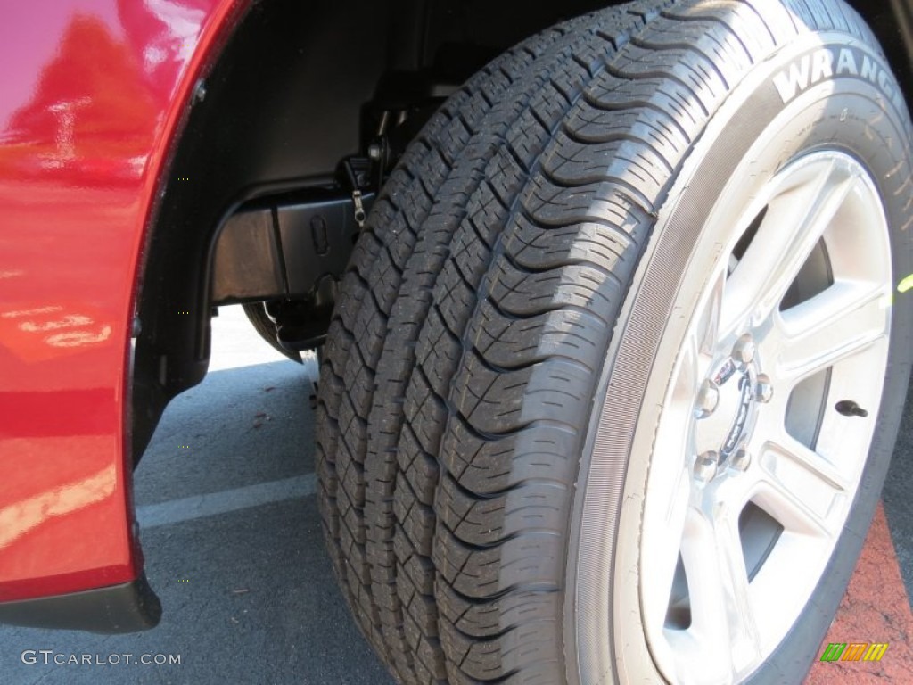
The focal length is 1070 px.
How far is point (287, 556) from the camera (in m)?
1.488
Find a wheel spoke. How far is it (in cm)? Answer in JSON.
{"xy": [719, 585], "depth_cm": 110.5}
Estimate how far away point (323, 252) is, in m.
1.172
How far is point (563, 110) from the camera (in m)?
0.935
